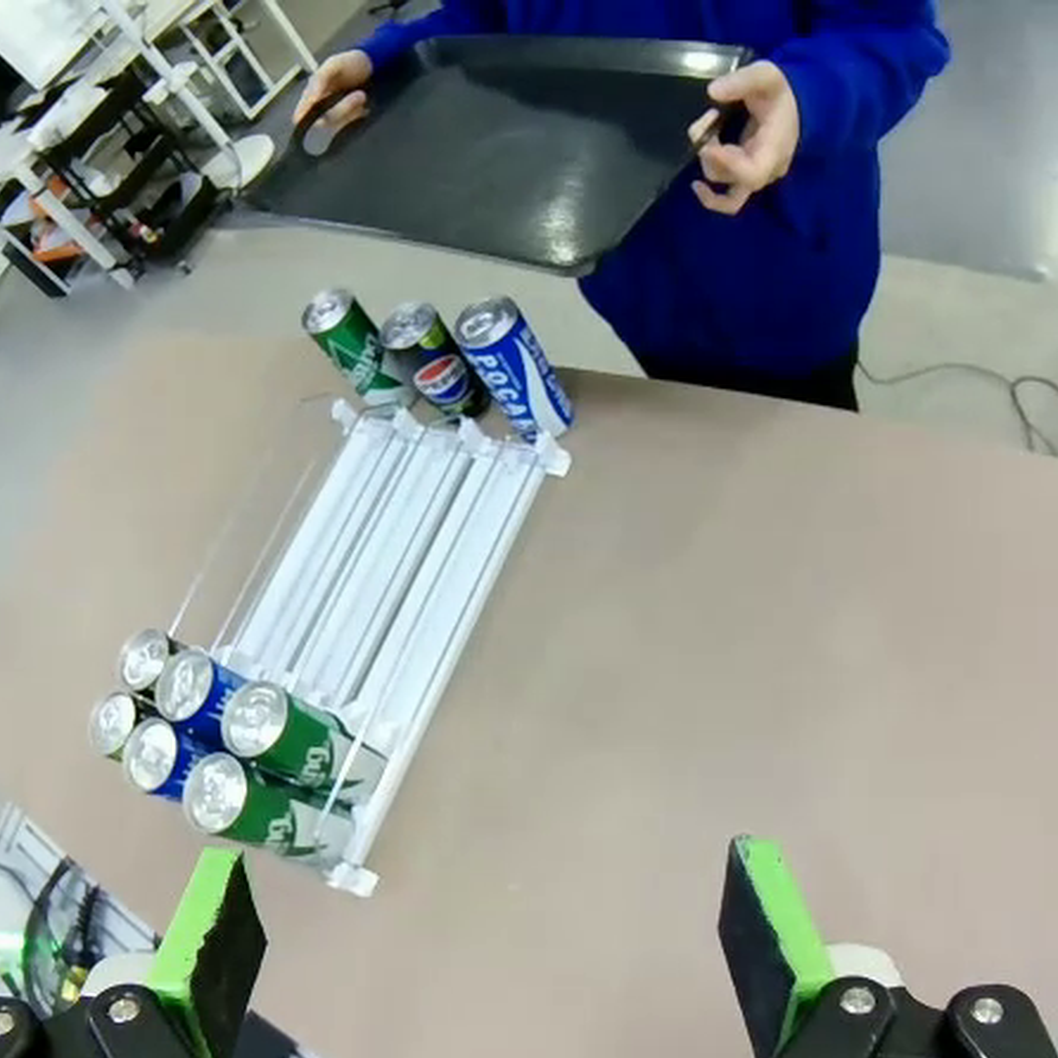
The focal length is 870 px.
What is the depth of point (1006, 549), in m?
0.528
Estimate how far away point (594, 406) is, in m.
0.712
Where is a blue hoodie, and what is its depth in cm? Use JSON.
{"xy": [769, 285], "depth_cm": 79.0}
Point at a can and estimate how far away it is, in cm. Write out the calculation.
Pixel: (494, 333)
Edges: (487, 387), (542, 354)
Apparent size = √((542 − 487)² + (387 − 354)²) = 64 px
Actual size ≈ 4.9 cm
Depth = focal length × actual size / apparent size = 870 × 4.9 / 64 = 66.6 cm
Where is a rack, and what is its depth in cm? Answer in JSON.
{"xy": [361, 594], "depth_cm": 71.5}
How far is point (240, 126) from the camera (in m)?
3.119
